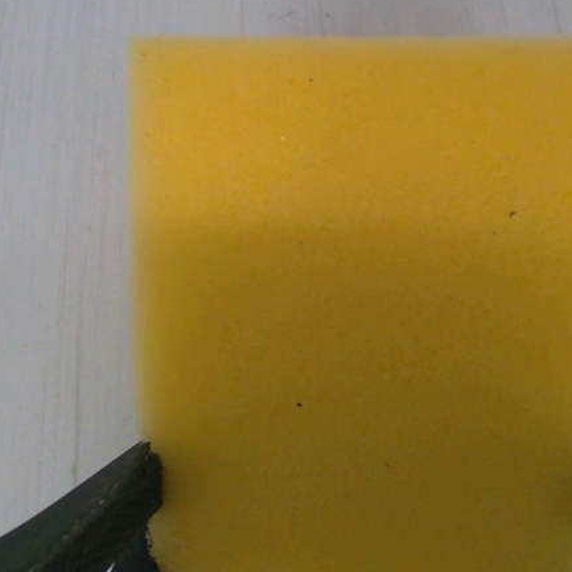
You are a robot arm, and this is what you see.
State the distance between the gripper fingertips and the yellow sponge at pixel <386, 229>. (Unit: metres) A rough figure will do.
0.05
